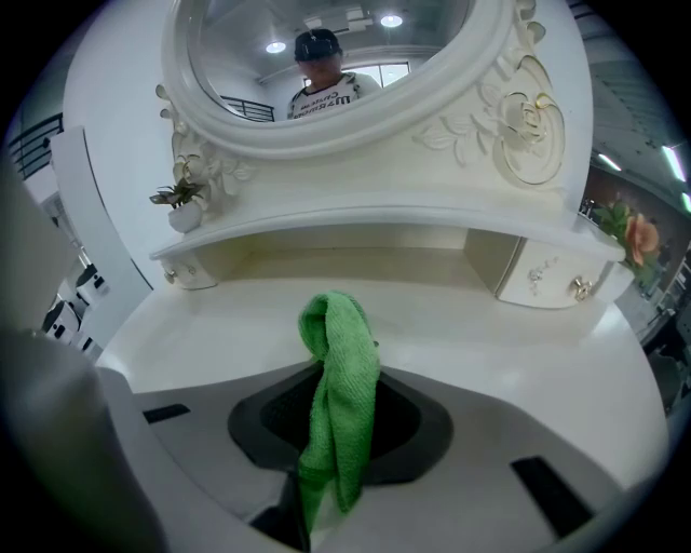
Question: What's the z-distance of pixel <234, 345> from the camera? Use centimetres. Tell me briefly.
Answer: 14.2 cm, roughly.

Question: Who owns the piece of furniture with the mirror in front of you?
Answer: I can't tell from the photo who owns it.

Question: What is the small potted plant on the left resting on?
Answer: The white raised shelf

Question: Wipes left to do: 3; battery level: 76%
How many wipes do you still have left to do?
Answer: 3 wipes

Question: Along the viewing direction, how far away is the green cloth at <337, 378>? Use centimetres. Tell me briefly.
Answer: The depth is 7.8 cm.

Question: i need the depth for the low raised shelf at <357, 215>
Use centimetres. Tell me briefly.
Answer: Roughly 11.3 cm.

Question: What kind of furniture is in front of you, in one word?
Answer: Vanity

